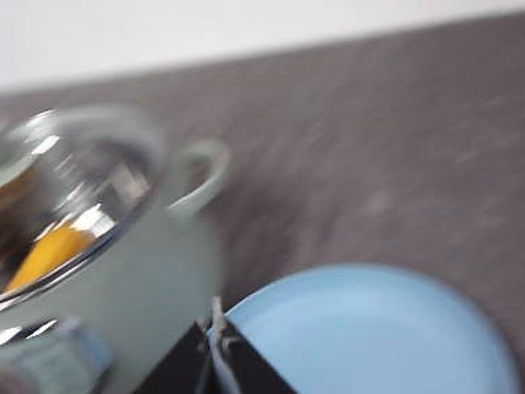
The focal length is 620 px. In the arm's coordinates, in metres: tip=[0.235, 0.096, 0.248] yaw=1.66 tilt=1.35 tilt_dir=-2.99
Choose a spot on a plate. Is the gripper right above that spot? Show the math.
Plate: at (382, 363)
Where the gripper would land: below the picture
Error right in the picture: about 0.046 m
Error up in the picture: about 0.176 m
Picture right, in the arm's axes = (cos(yaw), sin(yaw)) = (cos(1.66), sin(1.66)) = (-0.089, 0.996)
Picture up, in the arm's axes = (-sin(yaw), cos(yaw)) = (-0.996, -0.089)
Move = error right * picture right + error up * picture up = 0.046 * (-0.089, 0.996) + 0.176 * (-0.996, -0.089) = (-0.179, 0.030) m
Goal = tip + move = (0.235, 0.096) + (-0.179, 0.030) = (0.056, 0.126) m
Distance to move = sqrt((-0.179)^2 + 0.030^2) = 0.181 m
Lined up (within 0.02 m)? 0.181 >= 0.02, so no
